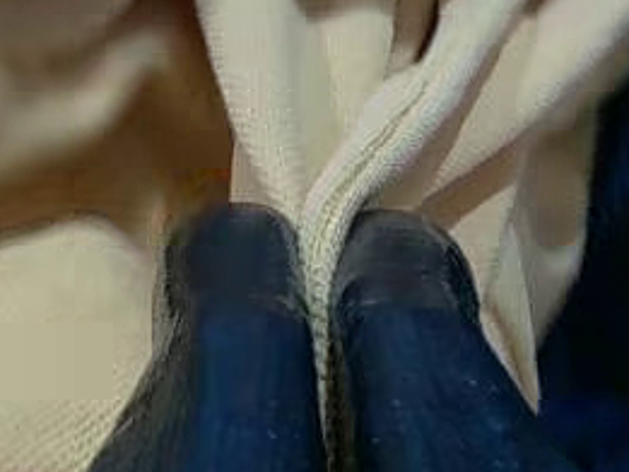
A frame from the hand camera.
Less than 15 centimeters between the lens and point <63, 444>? yes
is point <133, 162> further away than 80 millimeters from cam yes
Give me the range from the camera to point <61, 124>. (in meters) About 0.127 meters from the camera.
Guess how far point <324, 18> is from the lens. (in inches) It's 5.4 inches away.
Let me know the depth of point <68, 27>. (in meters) Roughly 0.126 meters from the viewpoint.
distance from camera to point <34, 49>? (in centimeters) Somewhere near 12.5 centimeters.
